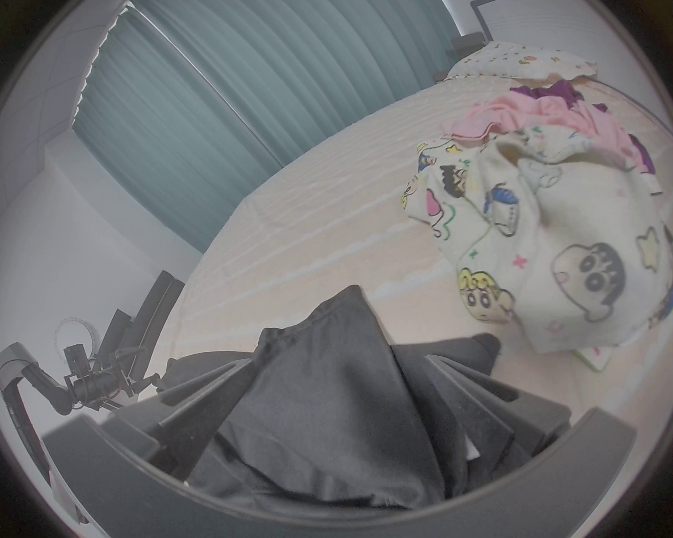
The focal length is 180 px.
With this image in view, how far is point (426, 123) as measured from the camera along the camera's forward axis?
0.365 m

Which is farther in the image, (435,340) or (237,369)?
(435,340)

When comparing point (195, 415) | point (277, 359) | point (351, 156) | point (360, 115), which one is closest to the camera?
point (195, 415)

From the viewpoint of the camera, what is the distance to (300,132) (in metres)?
1.168

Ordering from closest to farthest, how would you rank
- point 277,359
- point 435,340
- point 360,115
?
point 435,340
point 277,359
point 360,115

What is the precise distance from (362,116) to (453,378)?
5.052 feet

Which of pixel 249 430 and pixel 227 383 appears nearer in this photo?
pixel 227 383

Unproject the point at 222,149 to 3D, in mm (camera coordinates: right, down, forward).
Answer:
(-947, -994, 1216)

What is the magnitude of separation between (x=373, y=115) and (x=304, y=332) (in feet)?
3.414

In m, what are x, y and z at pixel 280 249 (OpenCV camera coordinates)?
(-0.108, -0.037, 0.346)

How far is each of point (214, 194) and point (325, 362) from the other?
2009 millimetres

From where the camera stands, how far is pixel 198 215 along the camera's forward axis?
67.71 inches

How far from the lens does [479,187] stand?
0.407 feet

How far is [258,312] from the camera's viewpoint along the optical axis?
0.861 ft

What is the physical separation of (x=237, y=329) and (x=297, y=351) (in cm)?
15.5

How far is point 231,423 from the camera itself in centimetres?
15.4

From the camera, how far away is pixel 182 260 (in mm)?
1819

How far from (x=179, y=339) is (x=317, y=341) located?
1.650ft

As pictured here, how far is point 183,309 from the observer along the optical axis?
538mm

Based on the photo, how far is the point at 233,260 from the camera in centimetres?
47.6

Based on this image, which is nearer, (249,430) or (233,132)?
(249,430)

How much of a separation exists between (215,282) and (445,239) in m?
0.542

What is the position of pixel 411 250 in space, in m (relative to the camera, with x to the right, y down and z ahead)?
(0.077, -0.019, 0.183)
